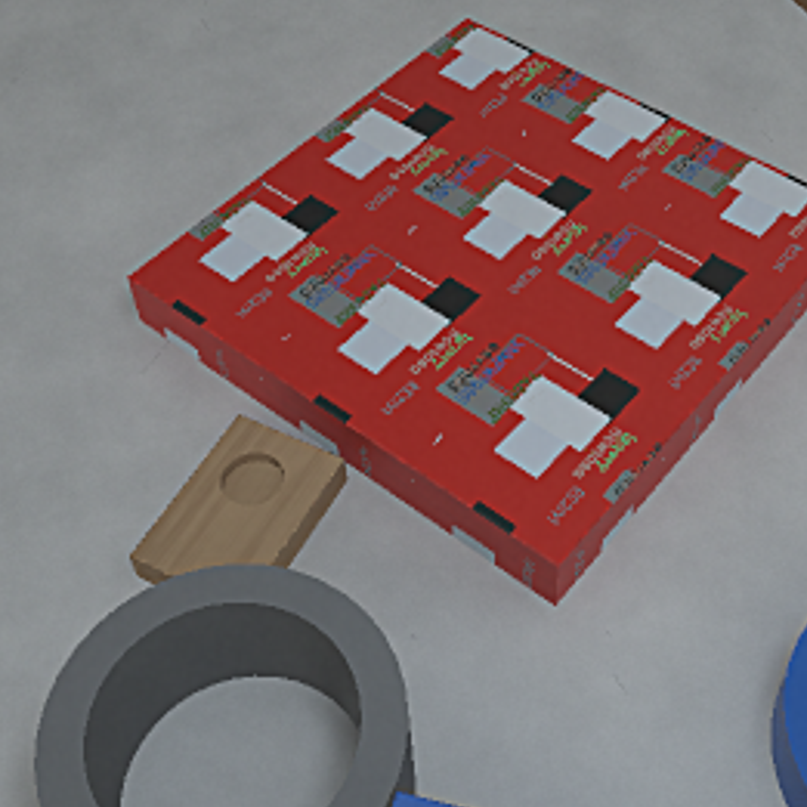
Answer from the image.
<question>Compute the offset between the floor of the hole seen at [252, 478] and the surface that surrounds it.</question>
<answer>0.2 in</answer>
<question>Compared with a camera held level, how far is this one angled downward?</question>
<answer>52°</answer>
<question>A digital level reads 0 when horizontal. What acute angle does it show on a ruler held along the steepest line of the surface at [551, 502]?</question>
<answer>0°</answer>
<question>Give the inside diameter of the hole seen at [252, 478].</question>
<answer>0.9 in</answer>
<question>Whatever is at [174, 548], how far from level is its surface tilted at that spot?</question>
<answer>0°</answer>
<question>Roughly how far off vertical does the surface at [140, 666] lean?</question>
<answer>0°</answer>
